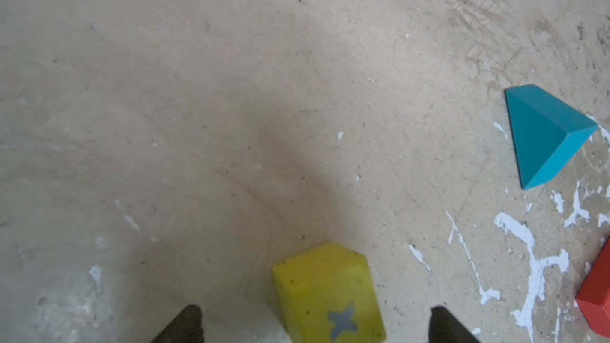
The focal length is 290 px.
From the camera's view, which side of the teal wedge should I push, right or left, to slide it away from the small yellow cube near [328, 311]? Left
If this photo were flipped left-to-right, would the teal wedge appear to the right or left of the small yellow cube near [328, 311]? Left
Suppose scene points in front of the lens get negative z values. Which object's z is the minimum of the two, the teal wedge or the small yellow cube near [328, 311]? The teal wedge
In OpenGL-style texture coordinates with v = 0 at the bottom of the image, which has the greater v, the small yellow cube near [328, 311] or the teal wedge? The teal wedge
